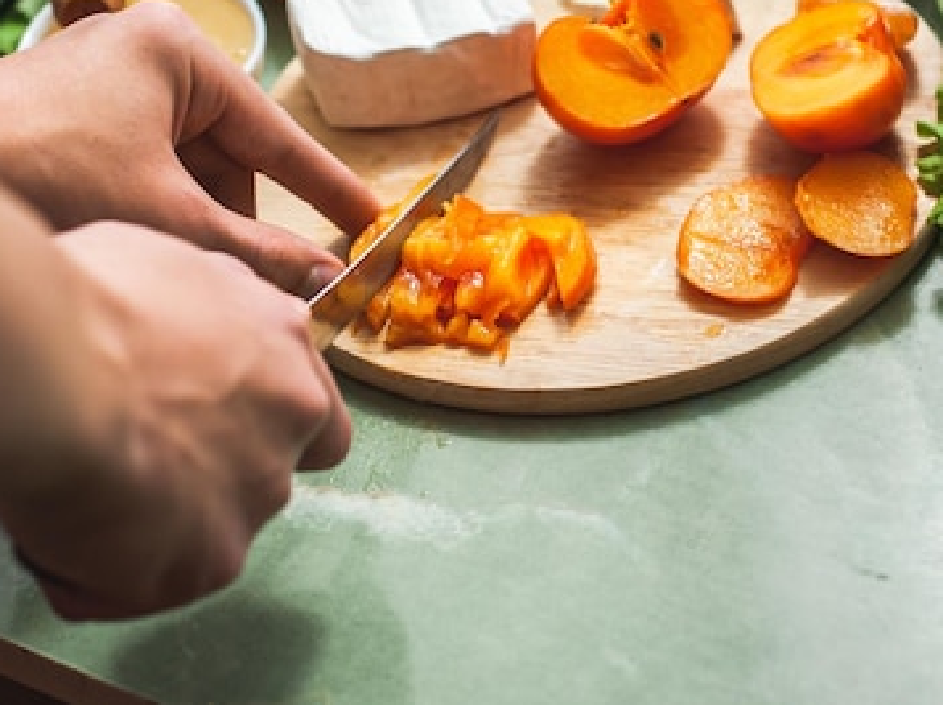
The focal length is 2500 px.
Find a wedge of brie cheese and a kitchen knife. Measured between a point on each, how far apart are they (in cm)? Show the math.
Wedge of brie cheese: at (416, 30), depth ≈ 108.0 cm
Kitchen knife: at (392, 241), depth ≈ 98.6 cm
Offset across the image ≈ 8.8 cm
Depth offset = 108.0 − 98.6 = 9.4 cm
Straight-line distance = √(offset across the image² + depth offset²) = √(8.8² + 9.4²) = 12.9 cm
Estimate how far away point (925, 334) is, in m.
0.96
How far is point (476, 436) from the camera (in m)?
0.96
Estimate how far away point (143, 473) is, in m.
0.74
